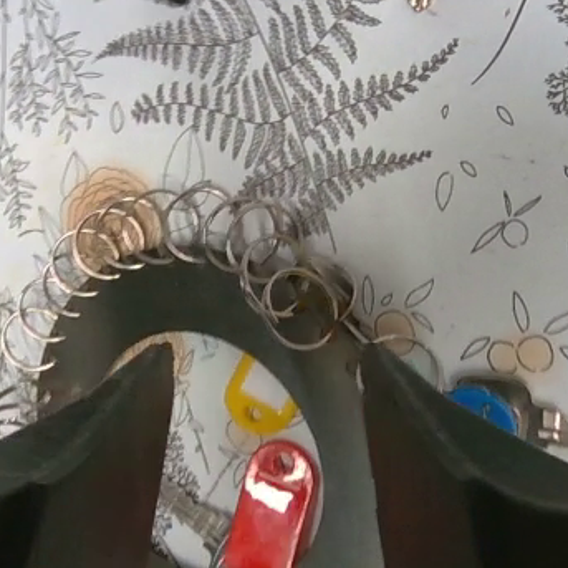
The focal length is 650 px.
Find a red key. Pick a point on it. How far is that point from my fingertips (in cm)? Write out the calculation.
Where the fingertips would meet: pixel (266, 361), depth: about 14.9 cm
Red key: pixel (269, 535), depth: about 19.8 cm
Forward = object depth - fingertip depth = 19.8 - 14.9 = 4.9 cm
Right of the fingertips: about 0.0 cm
Down from the fingertips: about 6.0 cm
Distance = sqrt(forward^2 + right^2 + down^2) = sqrt(4.9^2 + 0.0^2 + 6.0^2) = 7.7 cm
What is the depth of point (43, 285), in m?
0.231
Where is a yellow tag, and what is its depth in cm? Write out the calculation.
Pixel: (259, 418)
Edge pixels: (232, 378), (281, 429)
Apparent size = sqrt((281 - 232)^2 + (429 - 378)^2) = 71 px
Actual size: about 2.2 cm
Depth = focal length * actual size / apparent size = 650 * 2.2 / 71 = 20.1 cm
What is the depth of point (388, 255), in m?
0.178
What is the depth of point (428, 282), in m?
0.175
